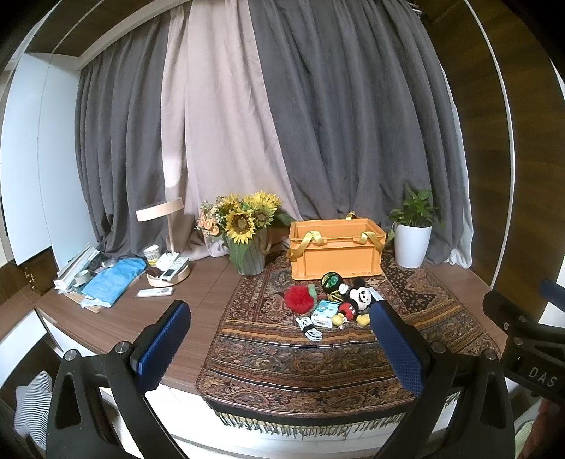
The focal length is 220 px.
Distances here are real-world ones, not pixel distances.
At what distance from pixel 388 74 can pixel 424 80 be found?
0.136 metres

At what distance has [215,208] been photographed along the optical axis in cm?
62.0

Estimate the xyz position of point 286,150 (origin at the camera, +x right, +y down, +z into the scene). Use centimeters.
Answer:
(2.6, -32.9, 75.7)

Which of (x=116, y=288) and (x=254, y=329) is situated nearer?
(x=254, y=329)

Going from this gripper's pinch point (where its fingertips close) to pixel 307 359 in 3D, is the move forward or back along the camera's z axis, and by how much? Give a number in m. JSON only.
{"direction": "forward", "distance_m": 0.253}

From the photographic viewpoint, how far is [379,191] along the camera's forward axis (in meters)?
0.724

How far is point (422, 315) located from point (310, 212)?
1.896ft

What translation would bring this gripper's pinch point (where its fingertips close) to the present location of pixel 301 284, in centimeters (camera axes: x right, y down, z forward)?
(6.5, 10.4, 52.4)

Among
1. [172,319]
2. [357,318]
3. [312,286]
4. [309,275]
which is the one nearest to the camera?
[172,319]

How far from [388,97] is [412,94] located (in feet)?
0.323

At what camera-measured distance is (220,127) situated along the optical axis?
70.1 cm

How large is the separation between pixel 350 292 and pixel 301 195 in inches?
18.67

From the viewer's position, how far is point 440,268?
628mm

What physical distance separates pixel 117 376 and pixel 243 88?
2.743 ft

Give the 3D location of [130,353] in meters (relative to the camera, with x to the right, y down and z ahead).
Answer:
(-0.057, 0.044, 0.060)

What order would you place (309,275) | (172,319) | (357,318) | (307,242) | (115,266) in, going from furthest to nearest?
(115,266) → (309,275) → (307,242) → (357,318) → (172,319)

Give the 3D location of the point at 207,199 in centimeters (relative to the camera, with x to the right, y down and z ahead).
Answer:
(-27.7, -15.2, 78.4)

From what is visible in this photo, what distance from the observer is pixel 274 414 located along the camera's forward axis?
27.6cm

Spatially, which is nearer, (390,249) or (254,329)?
(254,329)

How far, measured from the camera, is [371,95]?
25.01 inches

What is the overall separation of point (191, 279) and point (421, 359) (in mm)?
782

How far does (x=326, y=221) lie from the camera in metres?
0.771

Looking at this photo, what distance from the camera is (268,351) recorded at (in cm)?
41.3

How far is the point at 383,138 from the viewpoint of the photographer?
679 millimetres

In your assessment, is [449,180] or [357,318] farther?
[449,180]

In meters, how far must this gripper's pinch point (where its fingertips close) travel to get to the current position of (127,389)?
0.101

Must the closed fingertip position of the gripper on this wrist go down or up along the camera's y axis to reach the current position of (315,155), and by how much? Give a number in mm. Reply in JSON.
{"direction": "up", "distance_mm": 322}
